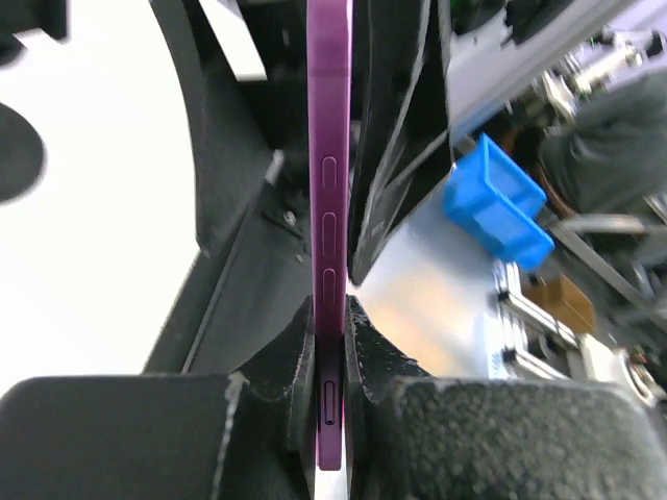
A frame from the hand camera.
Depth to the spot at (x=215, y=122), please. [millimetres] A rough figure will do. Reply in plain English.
Depth: 193 mm.
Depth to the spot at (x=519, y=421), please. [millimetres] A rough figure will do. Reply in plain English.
Depth: 32 mm.
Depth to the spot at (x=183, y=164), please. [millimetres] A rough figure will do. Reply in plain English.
Depth: 491 mm.
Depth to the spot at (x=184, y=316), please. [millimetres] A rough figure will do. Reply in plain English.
Depth: 416 mm.
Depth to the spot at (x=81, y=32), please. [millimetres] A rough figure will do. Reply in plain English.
Depth: 479 mm.
